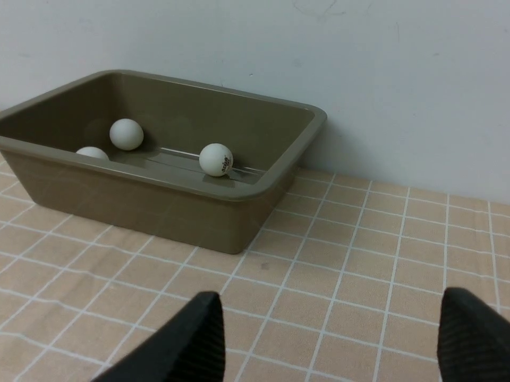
[request] width of the ball @ (215, 158)?
[reply] 0.039 m wide.
